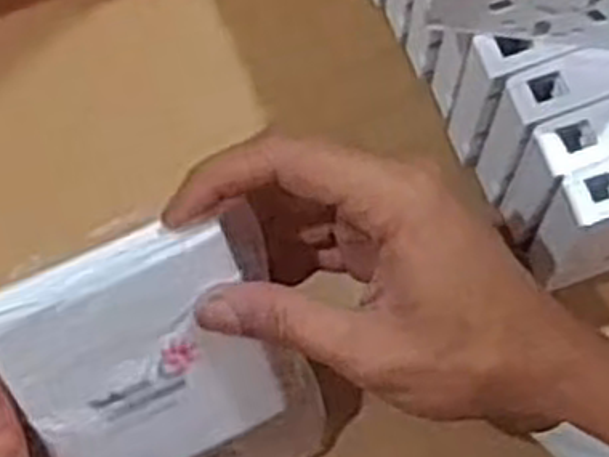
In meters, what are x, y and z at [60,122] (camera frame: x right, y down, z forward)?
(-0.110, -0.047, 0.511)

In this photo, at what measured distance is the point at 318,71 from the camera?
0.51m

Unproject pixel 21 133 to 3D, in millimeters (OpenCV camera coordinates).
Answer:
(-127, -42, 510)

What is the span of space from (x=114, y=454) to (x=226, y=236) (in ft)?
0.29

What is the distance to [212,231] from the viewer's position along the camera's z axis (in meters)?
0.37

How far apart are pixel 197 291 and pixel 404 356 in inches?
2.86

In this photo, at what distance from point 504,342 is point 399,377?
0.04 m

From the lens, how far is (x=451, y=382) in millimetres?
363

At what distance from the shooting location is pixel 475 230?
14.46 inches

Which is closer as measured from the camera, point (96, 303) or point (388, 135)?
point (96, 303)

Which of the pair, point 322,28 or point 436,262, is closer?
point 436,262

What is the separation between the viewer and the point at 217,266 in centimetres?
37.7

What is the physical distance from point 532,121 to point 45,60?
232mm

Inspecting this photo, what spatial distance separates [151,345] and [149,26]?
0.19 m

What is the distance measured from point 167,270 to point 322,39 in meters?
0.18

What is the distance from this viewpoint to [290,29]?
20.41 inches

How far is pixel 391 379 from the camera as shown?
36.3 cm

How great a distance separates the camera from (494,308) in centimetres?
36.1

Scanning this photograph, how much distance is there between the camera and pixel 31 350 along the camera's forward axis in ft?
1.20

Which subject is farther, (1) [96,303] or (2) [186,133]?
(2) [186,133]

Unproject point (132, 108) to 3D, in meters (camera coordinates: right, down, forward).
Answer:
(-0.077, -0.054, 0.511)
